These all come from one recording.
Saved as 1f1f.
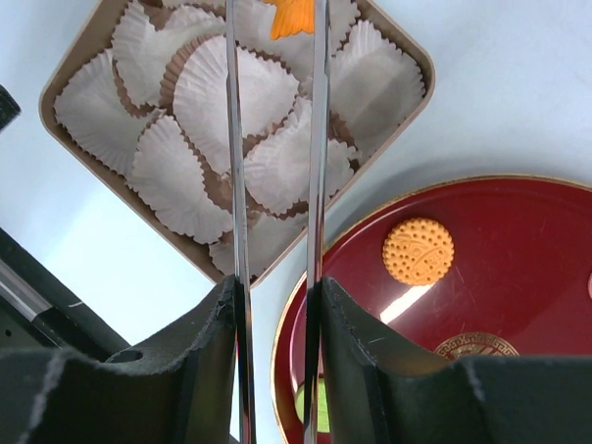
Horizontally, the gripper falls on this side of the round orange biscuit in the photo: left
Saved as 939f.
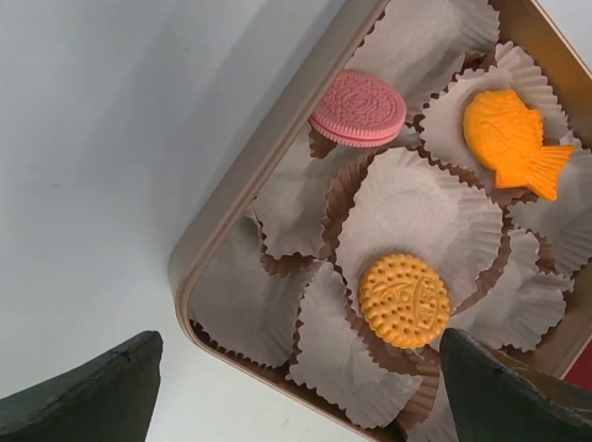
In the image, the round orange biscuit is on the right.
